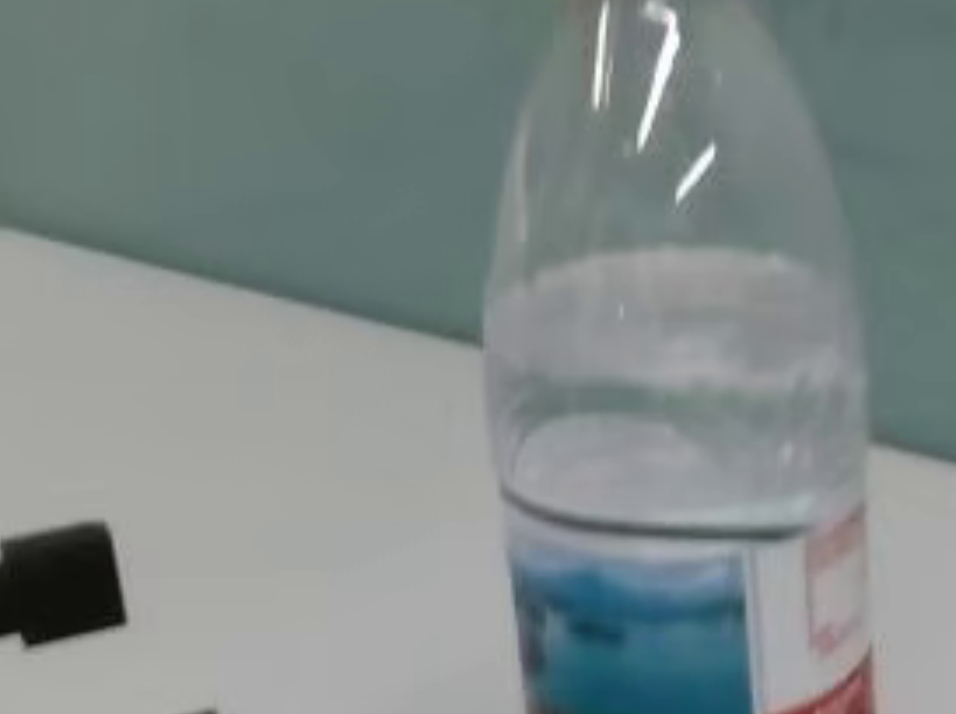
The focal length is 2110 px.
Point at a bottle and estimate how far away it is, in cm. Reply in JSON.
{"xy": [677, 365], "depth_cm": 32.6}
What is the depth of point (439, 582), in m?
0.622
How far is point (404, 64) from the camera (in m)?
0.781
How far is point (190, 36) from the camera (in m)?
0.855
